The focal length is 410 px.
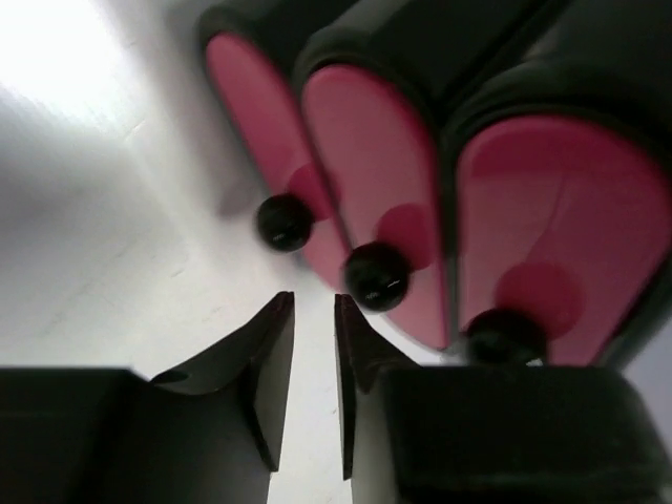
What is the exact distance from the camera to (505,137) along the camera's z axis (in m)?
0.10

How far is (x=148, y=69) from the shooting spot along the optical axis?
16.4 cm

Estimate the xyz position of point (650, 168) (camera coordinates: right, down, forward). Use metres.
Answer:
(0.064, -0.017, 0.081)

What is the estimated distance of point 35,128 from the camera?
0.14 metres

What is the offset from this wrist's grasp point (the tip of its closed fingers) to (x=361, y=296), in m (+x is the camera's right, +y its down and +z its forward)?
(0.020, 0.001, 0.028)

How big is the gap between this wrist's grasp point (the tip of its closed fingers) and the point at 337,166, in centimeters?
5.4

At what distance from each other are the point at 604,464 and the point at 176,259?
0.688 ft

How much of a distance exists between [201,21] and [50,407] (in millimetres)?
160

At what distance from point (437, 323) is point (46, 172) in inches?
7.05

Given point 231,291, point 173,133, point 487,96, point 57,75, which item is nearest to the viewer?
point 487,96

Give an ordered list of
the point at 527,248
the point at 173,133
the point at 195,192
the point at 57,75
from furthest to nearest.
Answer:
the point at 195,192 > the point at 173,133 > the point at 57,75 > the point at 527,248

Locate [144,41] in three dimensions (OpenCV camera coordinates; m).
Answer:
(-0.071, -0.083, 0.158)

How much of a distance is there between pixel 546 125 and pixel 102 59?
15.1 cm

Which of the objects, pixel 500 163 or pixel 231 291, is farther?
pixel 231 291

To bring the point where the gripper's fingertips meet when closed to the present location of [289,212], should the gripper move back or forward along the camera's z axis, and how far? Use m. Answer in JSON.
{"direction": "forward", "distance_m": 0.053}

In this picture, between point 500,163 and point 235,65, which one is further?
point 235,65

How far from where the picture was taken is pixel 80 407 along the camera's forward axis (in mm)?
43

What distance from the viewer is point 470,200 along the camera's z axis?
122 mm

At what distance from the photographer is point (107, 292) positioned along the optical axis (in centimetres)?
19.3

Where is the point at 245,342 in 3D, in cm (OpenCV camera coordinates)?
(-2.2, 2.3, 10.9)

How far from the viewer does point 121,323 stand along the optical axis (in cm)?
20.6

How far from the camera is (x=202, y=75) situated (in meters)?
0.18

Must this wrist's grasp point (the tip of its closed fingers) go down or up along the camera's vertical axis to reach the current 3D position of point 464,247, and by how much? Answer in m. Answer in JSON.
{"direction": "up", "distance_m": 0.020}

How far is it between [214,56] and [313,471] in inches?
18.95

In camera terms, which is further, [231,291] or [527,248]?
[231,291]

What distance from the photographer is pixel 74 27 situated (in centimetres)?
14.0

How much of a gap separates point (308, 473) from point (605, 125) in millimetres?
498
